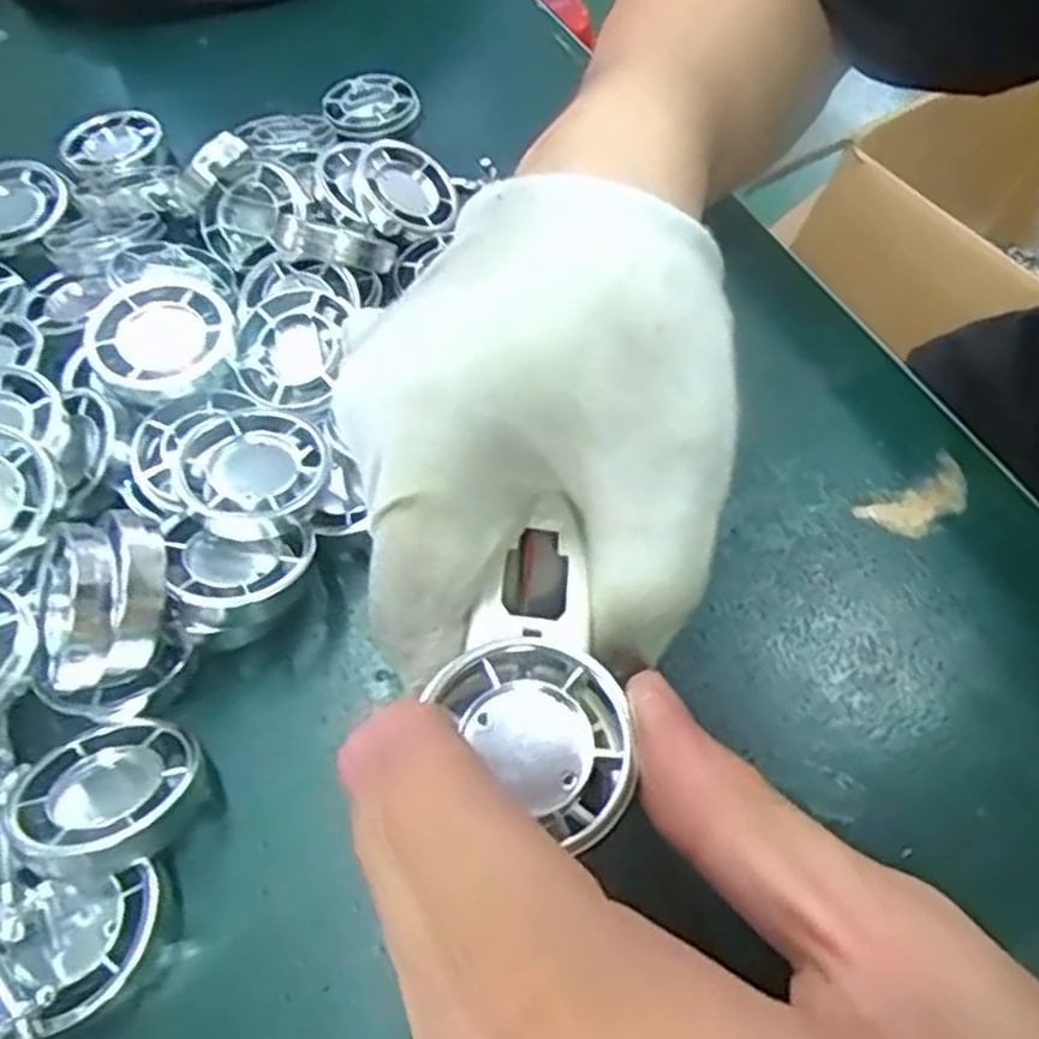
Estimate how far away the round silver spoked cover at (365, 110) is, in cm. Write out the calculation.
Edge pixels: (321, 106), (421, 106)
Actual size: about 4.2 cm
Size in pixels = 421 - 321 = 100 px
Focal length: about 900 px
Depth = focal length * actual size / size in pixels = 900 * 4.2 / 100 = 37.8 cm
